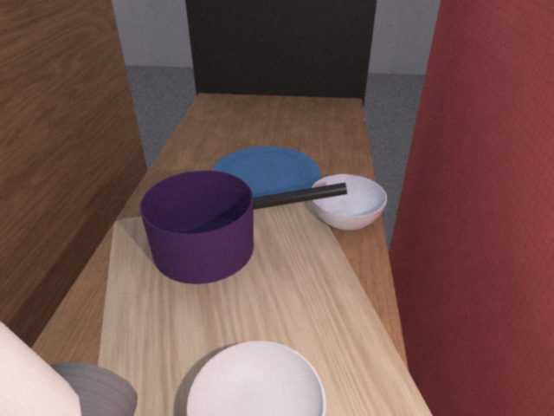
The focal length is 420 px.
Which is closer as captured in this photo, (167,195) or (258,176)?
(167,195)

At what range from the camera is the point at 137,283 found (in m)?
0.747

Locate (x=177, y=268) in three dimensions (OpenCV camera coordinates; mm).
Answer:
(-172, 104, 728)

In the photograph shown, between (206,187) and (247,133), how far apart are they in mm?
412

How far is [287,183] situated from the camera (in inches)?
39.50

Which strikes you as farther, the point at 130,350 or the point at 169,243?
the point at 169,243

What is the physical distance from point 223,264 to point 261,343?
18.2cm

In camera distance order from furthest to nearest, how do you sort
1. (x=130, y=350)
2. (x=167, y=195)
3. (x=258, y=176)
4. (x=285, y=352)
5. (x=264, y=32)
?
(x=264, y=32)
(x=258, y=176)
(x=167, y=195)
(x=130, y=350)
(x=285, y=352)

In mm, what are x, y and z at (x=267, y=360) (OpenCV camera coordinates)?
(-13, 216, 598)

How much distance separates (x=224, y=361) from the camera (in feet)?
1.924

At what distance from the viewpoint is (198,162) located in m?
1.094

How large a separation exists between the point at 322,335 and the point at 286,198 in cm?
23.9

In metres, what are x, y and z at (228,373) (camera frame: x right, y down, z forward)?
(-0.067, 0.229, 0.587)

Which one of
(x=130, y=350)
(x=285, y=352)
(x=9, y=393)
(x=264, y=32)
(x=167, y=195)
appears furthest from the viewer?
(x=264, y=32)

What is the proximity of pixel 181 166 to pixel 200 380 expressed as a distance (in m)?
0.633

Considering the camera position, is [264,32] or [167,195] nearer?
[167,195]

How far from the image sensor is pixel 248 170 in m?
1.052

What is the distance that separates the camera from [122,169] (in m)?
1.494

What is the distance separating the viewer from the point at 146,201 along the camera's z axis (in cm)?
77.3

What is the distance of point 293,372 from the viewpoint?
0.584 meters

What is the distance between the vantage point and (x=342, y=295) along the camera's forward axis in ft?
2.379

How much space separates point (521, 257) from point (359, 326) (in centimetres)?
29.5

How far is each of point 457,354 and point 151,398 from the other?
2.313 ft
